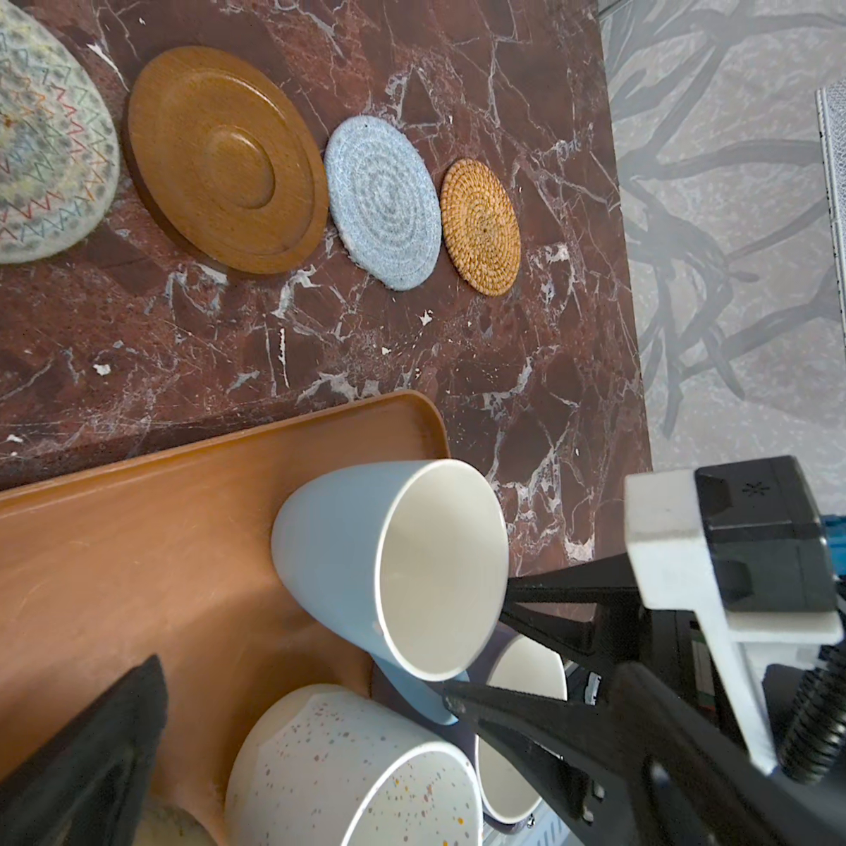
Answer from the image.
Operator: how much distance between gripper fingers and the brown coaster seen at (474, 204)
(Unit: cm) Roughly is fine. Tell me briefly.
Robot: Around 38 centimetres, I'd say.
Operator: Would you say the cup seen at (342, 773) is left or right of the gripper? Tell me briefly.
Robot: The cup seen at (342, 773)? left.
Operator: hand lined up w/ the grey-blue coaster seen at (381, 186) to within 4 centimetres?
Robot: No.
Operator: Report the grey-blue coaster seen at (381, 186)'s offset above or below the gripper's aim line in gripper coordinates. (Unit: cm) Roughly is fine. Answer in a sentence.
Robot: You'd move 8 centimetres up.
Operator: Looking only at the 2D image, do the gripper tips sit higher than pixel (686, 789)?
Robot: Yes.
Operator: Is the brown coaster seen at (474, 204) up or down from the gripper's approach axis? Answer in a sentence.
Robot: Shift up.
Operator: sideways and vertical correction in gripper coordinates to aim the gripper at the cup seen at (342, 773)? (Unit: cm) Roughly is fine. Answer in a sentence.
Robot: It's 2 centimetres left and 11 centimetres down in the gripper's frame.
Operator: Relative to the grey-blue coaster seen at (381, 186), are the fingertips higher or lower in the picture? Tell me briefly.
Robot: The fingertips are lower in the picture.
